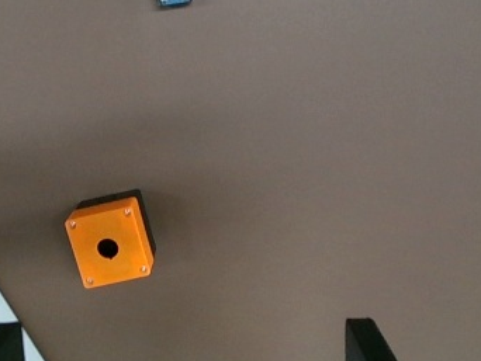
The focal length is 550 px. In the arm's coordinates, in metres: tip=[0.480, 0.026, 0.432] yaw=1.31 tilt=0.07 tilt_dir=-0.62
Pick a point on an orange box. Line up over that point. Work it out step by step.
Orange box: pixel (110, 235)
Spot straight below the gripper: (217, 112)
Gap right in the image ~ -0.110 m
Gap up in the image ~ -0.115 m
Image right, in the arm's axes = (cos(yaw), sin(yaw)) = (cos(1.31), sin(1.31)) = (0.258, 0.966)
Image up, in the arm's axes = (-sin(yaw), cos(yaw)) = (-0.966, 0.258)
Move = gap right * image right + gap up * image up = -0.110 * (0.258, 0.966) + (-0.115) * (-0.966, 0.258) = (0.083, -0.136) m
Target = tip + move = (0.480, 0.026) + (0.083, -0.136) = (0.563, -0.110) m
Length of the move = sqrt(0.083**2 + (-0.136)**2) = 0.159 m
Already lined up (within 0.02 m)? 0.159 >= 0.02, so no
